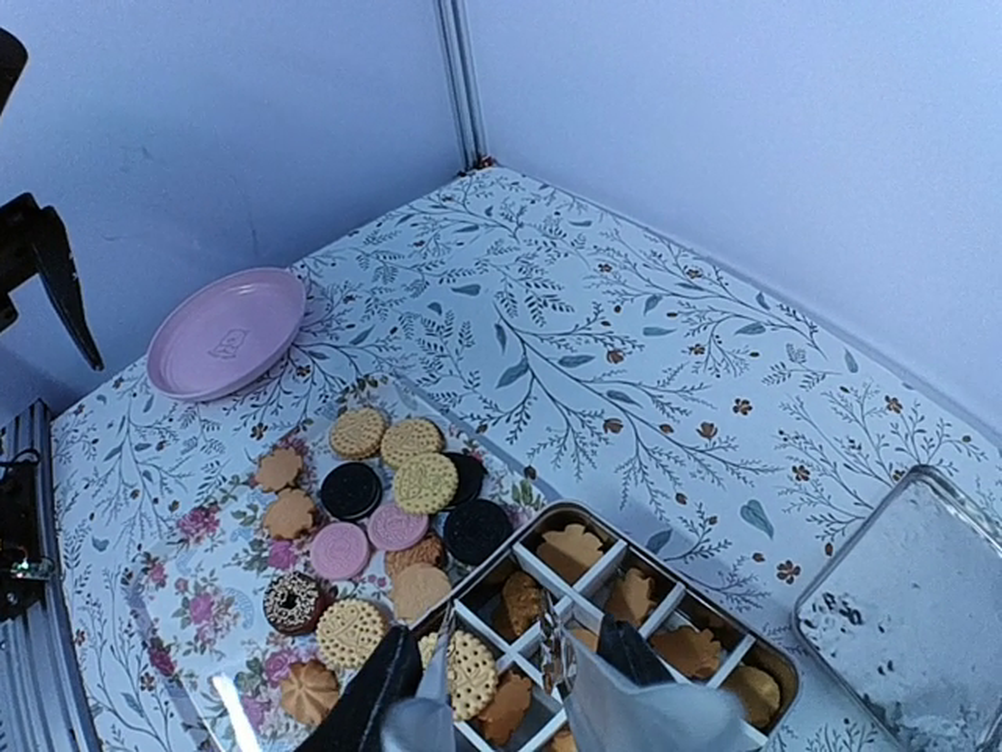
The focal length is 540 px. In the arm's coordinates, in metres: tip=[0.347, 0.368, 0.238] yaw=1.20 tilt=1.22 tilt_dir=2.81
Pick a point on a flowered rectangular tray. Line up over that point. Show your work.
Flowered rectangular tray: pixel (196, 586)
Where the gripper would land: (554, 733)
Offset right in the image ≈ -0.264 m
Offset up in the image ≈ 0.097 m
Image right, in the arm's axes = (cos(yaw), sin(yaw)) = (cos(1.20), sin(1.20)) = (0.362, 0.932)
Image up, in the arm's axes = (-sin(yaw), cos(yaw)) = (-0.932, 0.362)
Move = offset right * image right + offset up * image up = -0.264 * (0.362, 0.932) + 0.097 * (-0.932, 0.362) = (-0.186, -0.211) m
Goal = tip + move = (0.347, 0.368) + (-0.186, -0.211) = (0.161, 0.157) m
Distance to move = sqrt((-0.186)^2 + (-0.211)^2) = 0.281 m
Lined up before the move (within 0.02 m)? 0.281 >= 0.02, so no
